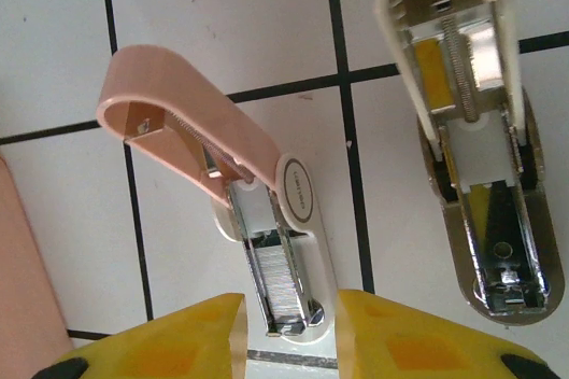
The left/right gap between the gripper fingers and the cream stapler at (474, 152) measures 4.7 cm to the right.
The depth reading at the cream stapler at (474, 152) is 10.8 cm.
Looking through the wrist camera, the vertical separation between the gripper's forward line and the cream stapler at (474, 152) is 2.5 cm up.
